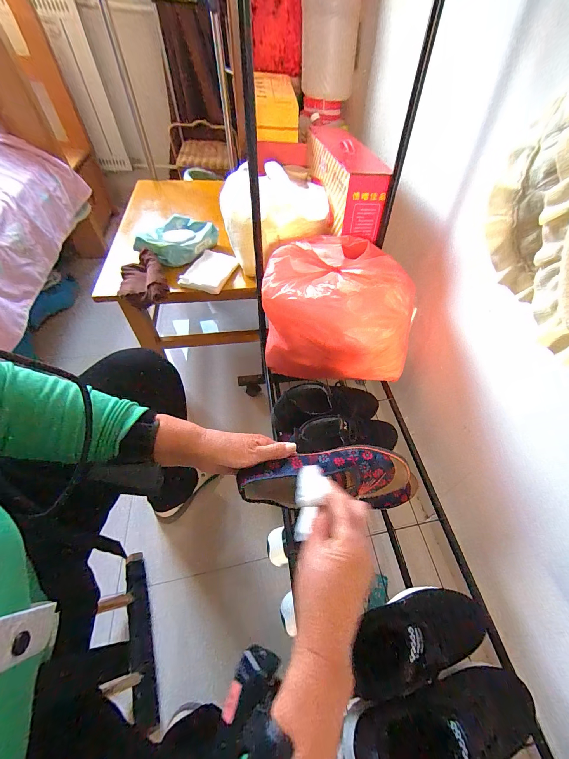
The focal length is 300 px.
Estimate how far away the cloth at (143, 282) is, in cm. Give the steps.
Edge pixels: (144, 249), (144, 309)
True span: about 14.5 cm
Apparent span = 309 - 249 = 60 px
Distance = focal length * true span / apparent span = 300 * 14.5 / 60 = 72.5 cm
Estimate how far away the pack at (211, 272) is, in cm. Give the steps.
Edge pixels: (177, 282), (238, 263)
True span: about 16.5 cm
Apparent span = sqrt((238 - 177)^2 + (282 - 263)^2) = 64 px
Distance = focal length * true span / apparent span = 300 * 16.5 / 64 = 77.3 cm
